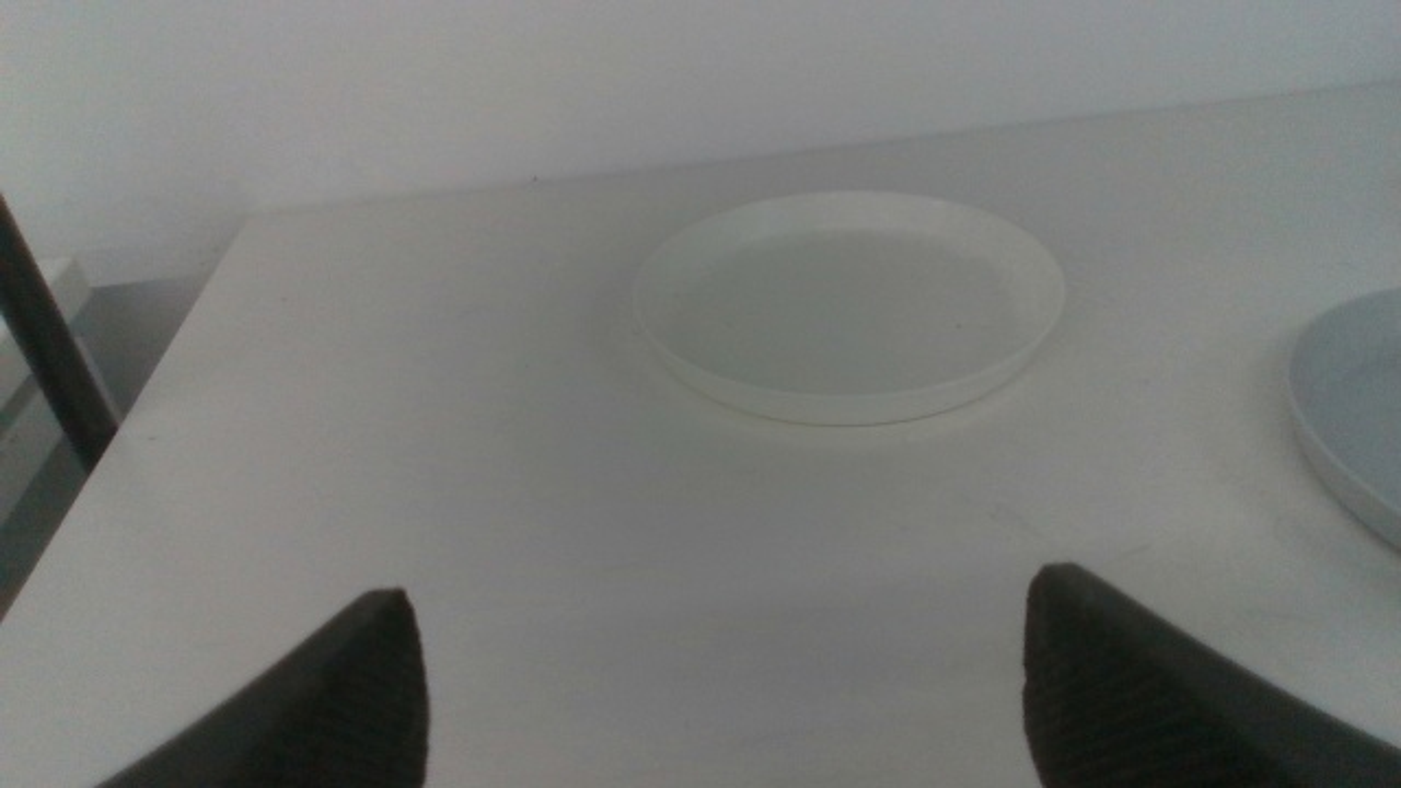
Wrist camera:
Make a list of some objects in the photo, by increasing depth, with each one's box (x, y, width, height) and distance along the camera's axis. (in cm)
white round tray: [1289, 289, 112, 258], 37.5 cm
black pole: [0, 195, 118, 276], 39.4 cm
white round tray: [635, 193, 429, 232], 45.3 cm

